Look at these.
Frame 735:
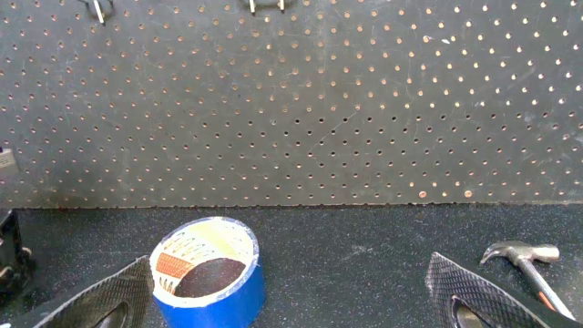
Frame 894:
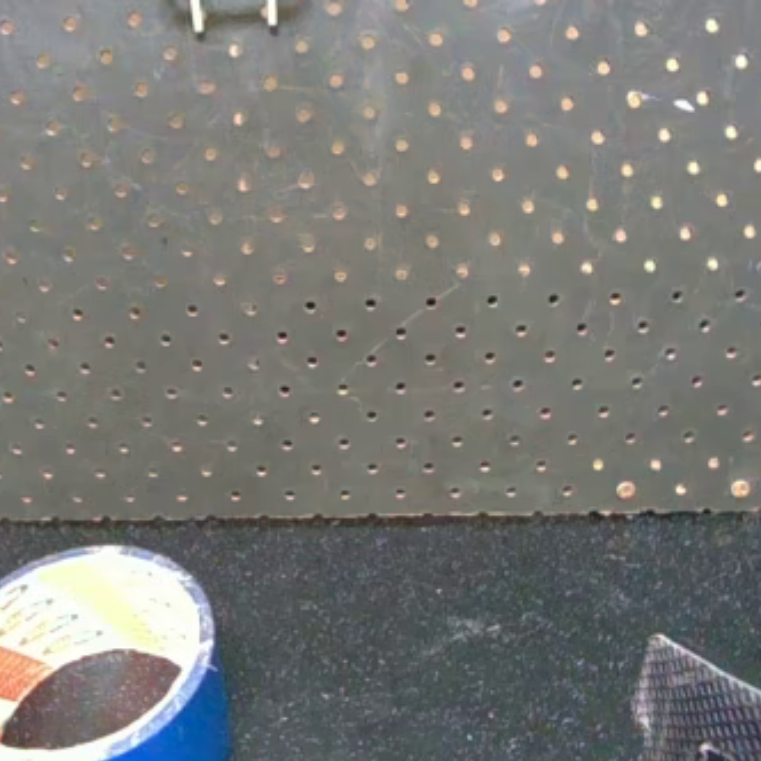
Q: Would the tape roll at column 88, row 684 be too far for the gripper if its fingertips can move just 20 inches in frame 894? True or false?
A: false
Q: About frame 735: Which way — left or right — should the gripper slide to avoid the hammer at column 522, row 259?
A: left
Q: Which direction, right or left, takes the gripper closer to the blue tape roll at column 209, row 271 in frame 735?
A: left
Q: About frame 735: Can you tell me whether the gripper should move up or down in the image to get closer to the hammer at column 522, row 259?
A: down
